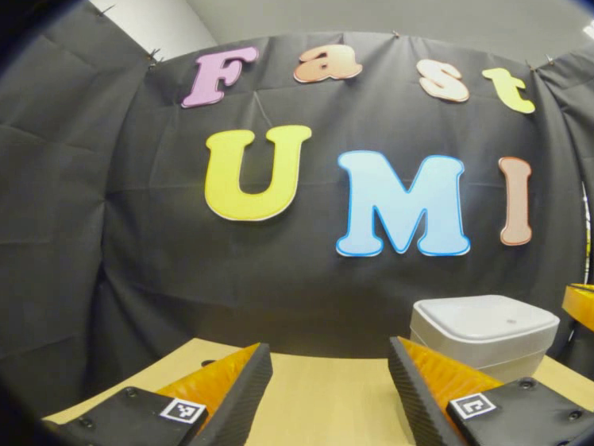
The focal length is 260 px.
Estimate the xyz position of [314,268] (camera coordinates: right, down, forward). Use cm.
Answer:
(5.1, 14.9, 72.3)

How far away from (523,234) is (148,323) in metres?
1.421

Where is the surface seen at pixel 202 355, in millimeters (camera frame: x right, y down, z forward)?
(-326, 484, 686)

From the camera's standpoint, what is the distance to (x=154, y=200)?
0.819 meters

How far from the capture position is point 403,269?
2.142 ft

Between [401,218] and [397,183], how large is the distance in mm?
115

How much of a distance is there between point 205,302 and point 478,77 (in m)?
1.401

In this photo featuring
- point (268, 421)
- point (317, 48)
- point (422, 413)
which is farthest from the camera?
point (317, 48)

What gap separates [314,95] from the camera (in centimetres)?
78.0

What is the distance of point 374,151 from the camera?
2.331 feet

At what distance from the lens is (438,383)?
75mm

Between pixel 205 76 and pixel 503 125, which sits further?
pixel 205 76

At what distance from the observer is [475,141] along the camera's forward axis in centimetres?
63.7

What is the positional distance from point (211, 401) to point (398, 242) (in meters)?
0.663

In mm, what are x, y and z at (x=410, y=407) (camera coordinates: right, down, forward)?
(47, 91, 74)

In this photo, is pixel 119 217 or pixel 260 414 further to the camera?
pixel 119 217

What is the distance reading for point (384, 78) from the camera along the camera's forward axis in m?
0.734

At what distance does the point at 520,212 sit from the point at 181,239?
3.741 ft

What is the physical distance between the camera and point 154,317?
0.804 m

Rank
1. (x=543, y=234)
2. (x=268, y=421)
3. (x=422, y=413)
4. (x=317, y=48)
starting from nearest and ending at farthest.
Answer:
(x=422, y=413) < (x=268, y=421) < (x=543, y=234) < (x=317, y=48)

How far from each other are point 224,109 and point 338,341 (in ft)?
3.215

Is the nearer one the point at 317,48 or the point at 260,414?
the point at 260,414

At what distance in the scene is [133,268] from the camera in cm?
82.0
